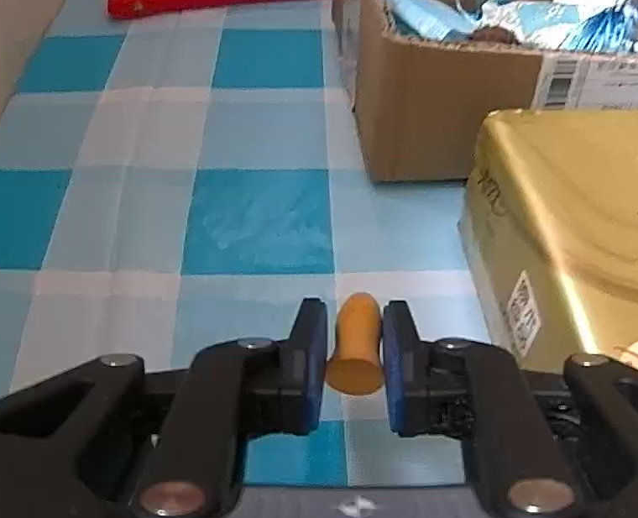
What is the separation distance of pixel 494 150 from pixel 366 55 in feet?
0.234

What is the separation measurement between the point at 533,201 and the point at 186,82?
0.197 meters

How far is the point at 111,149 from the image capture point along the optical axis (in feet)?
0.879

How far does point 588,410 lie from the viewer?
82mm

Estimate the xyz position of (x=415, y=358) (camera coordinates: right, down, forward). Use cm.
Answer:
(1.6, 1.7, 10.5)

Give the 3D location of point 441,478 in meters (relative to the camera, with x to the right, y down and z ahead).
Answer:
(0.036, 0.067, 0.179)

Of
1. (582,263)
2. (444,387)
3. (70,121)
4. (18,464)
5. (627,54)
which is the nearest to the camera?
(18,464)

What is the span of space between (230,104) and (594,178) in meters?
0.179

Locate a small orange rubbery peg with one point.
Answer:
(355, 346)

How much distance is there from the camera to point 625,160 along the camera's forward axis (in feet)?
0.576

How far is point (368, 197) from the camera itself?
0.252m

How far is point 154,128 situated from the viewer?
0.914 ft

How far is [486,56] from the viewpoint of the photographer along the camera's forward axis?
201 mm

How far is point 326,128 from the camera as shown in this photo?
280 millimetres

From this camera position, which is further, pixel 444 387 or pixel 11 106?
pixel 11 106

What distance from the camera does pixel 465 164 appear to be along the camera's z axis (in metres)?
0.243

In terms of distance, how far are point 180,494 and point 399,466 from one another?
12.5 cm

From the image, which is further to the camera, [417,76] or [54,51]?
[54,51]
